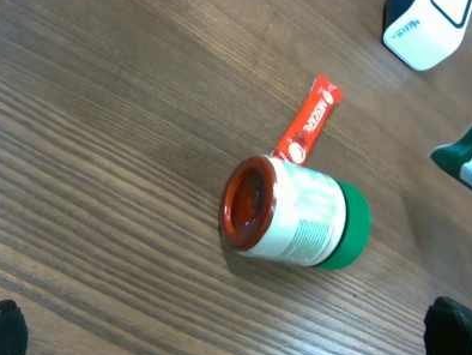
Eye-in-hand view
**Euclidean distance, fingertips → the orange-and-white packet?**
It measures 25.7 centimetres.

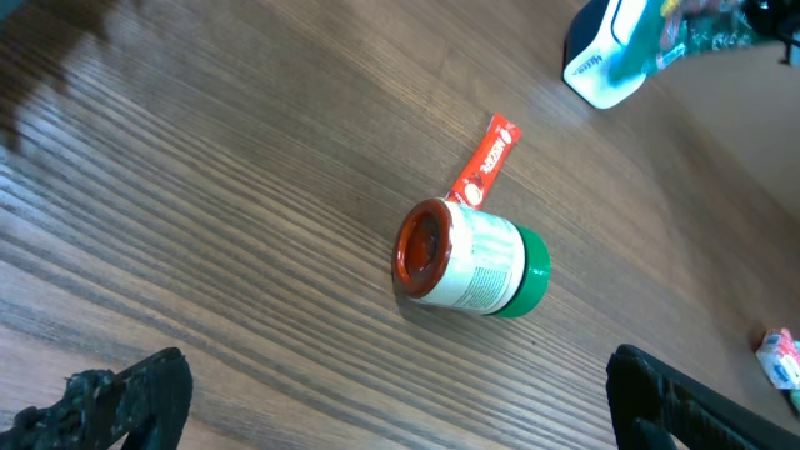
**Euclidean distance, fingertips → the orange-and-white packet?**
It measures 24.2 centimetres.

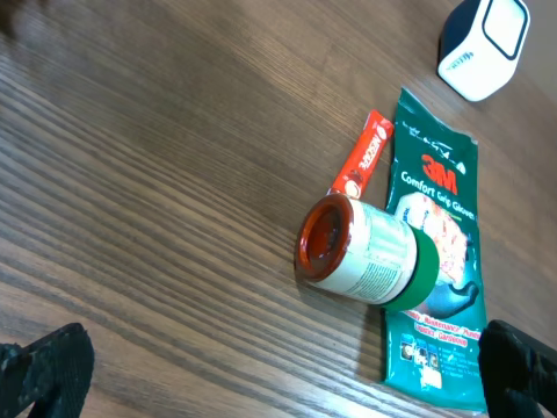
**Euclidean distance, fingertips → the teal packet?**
It measures 26.6 centimetres.

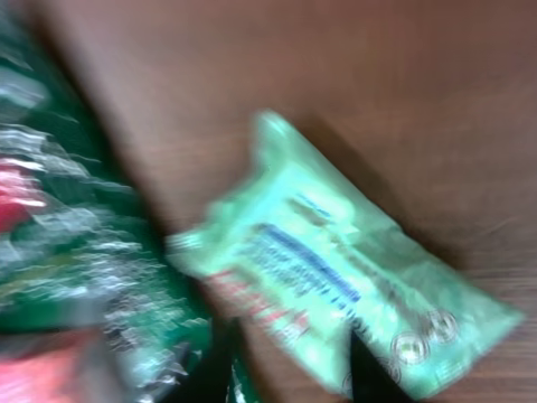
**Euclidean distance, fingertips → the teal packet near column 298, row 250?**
It measures 4.3 centimetres.

